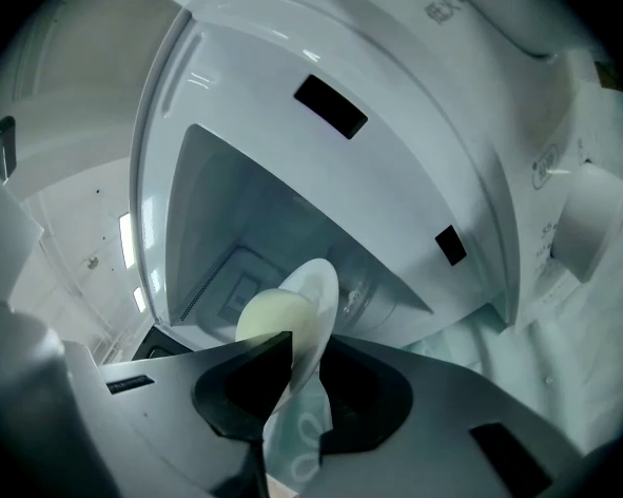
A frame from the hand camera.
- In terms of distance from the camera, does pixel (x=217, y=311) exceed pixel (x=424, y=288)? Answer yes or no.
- Yes
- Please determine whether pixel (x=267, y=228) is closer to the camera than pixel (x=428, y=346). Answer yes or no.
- No
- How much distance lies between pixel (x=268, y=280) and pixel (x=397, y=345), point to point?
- 337 mm
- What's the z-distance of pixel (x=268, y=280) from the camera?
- 398 mm
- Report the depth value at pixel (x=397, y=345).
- 120 mm
